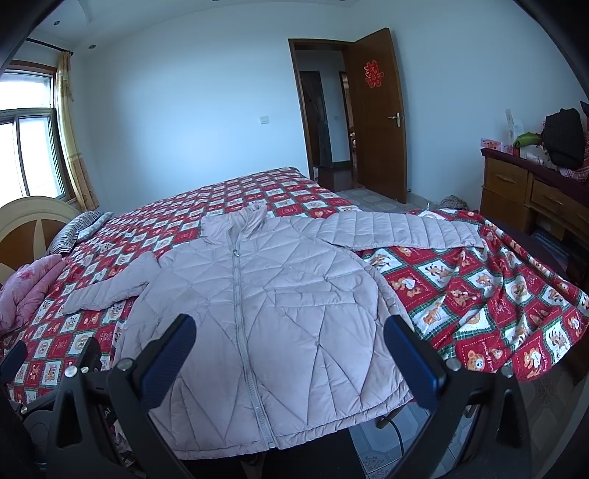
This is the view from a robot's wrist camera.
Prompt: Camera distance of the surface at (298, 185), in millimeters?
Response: 1073 mm, roughly.

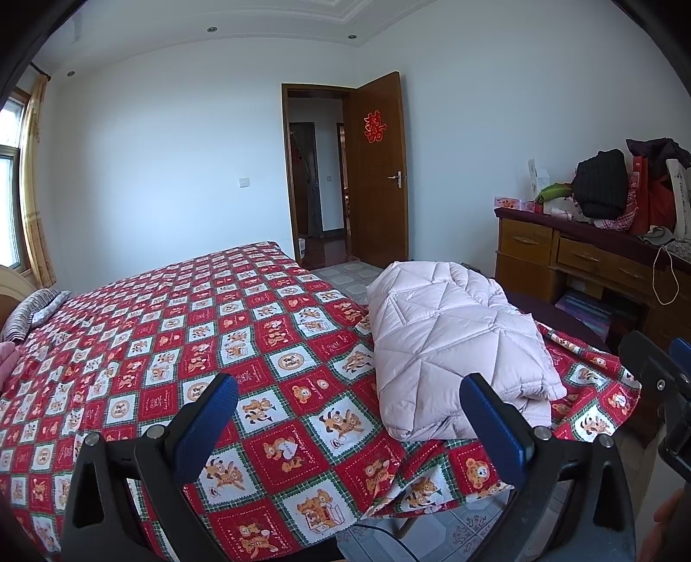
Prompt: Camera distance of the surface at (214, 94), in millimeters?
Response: 1683 mm, roughly.

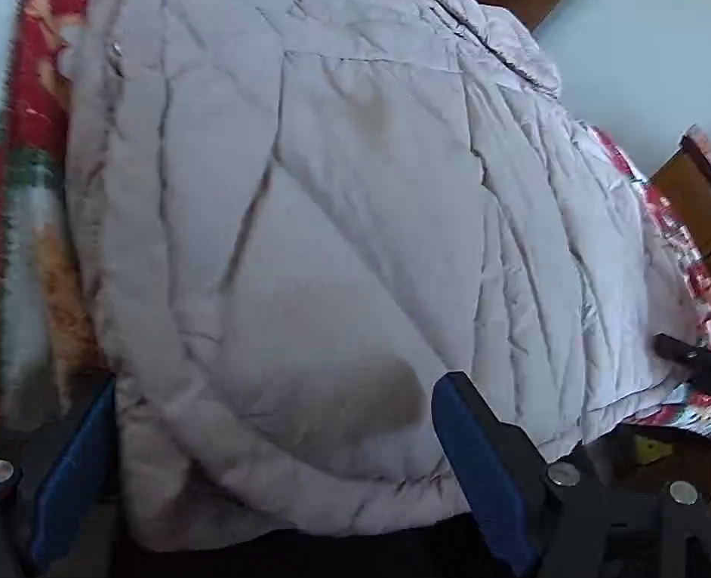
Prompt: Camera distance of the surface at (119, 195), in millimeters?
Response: 91 mm, roughly.

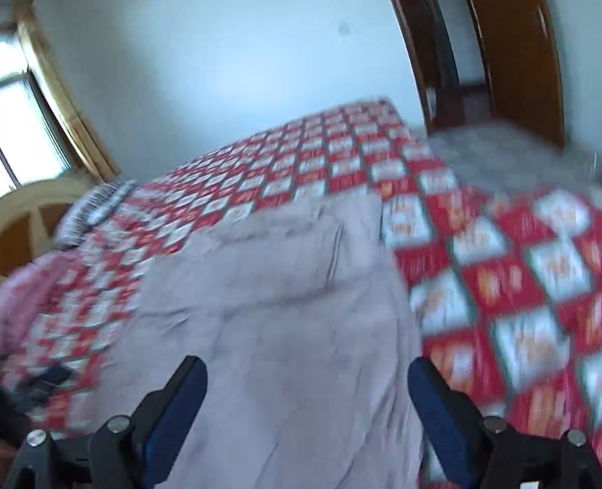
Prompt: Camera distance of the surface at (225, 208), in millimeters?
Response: 862 mm, roughly.

